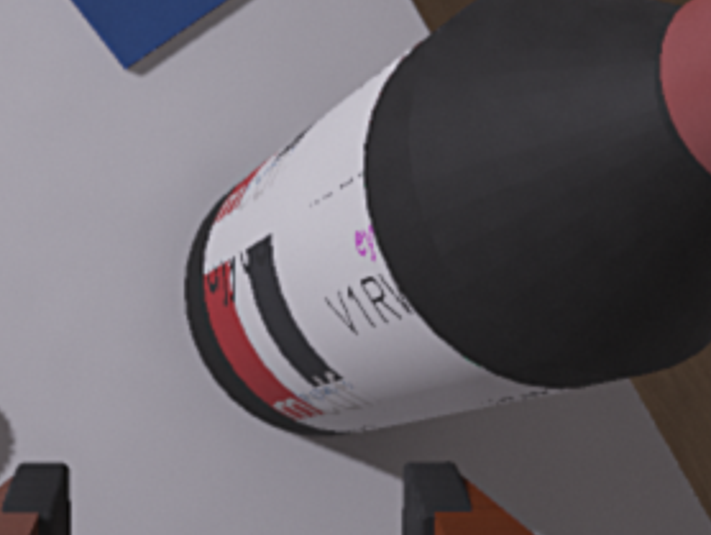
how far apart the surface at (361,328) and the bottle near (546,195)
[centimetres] ~5.1 cm
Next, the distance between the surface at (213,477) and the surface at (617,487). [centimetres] ~10.7 cm
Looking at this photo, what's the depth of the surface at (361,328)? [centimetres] ~21.3 cm
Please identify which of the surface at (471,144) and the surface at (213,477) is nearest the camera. The surface at (471,144)
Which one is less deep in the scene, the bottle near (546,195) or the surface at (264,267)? The bottle near (546,195)
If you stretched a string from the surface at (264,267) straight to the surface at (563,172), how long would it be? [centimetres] ~8.1 cm
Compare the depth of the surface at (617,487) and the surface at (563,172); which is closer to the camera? The surface at (563,172)
